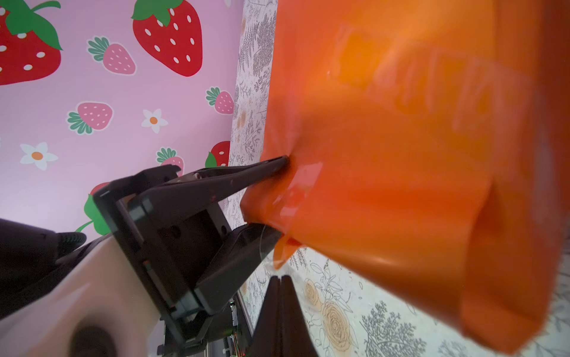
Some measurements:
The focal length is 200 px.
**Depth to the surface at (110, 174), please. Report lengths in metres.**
0.550 metres.

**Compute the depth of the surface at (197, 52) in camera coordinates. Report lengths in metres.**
0.582 metres.

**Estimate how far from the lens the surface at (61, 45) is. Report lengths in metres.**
0.458 metres.

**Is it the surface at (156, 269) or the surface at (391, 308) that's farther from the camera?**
The surface at (391, 308).

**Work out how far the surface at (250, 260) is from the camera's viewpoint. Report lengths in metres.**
0.116 metres.

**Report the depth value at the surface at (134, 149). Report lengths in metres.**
0.563 metres.

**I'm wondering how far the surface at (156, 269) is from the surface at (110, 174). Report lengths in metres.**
0.600 metres.

